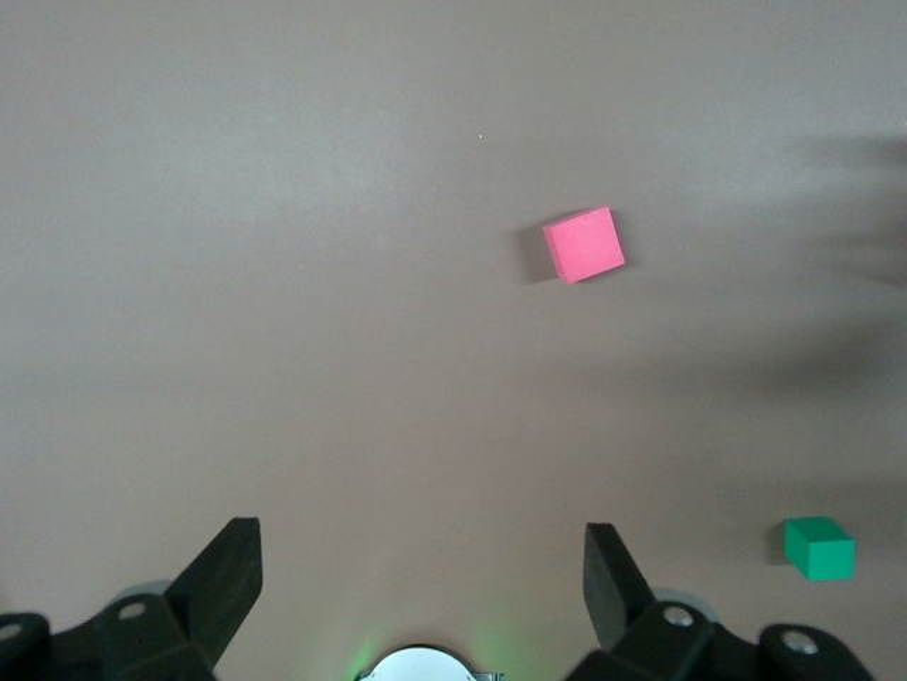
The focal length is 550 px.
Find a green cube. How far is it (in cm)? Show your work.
Pixel: (819, 546)
Edges: (820, 517), (820, 579)
Span in the image = 579 − 517 = 62 px
Real span ≈ 7.1 cm
Depth = focal length × real span ÷ span in the image = 550 × 7.1 ÷ 62 = 63.0 cm
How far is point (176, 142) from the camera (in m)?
0.586
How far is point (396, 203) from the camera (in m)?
0.592
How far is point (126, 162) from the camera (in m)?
0.592
